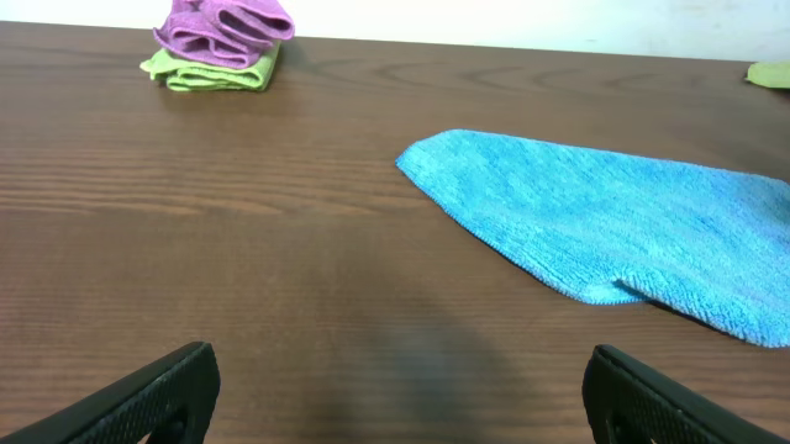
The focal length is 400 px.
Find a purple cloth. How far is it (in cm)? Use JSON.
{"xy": [253, 20], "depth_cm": 40.7}
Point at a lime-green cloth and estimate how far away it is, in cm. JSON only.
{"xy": [188, 75], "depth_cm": 41.7}
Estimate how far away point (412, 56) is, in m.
0.541
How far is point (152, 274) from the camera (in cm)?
26.5
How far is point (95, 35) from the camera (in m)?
0.504
